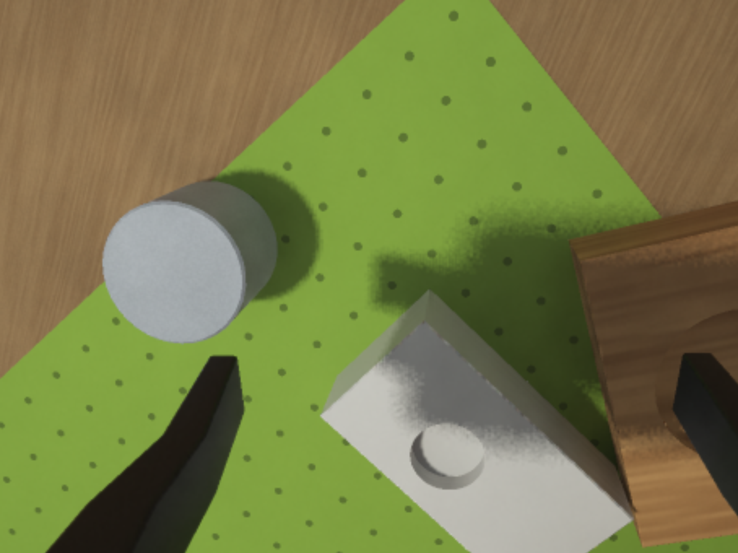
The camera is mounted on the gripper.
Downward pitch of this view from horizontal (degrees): 70
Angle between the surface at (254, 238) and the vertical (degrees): 0
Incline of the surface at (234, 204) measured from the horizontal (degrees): 90
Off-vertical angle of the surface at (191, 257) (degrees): 90
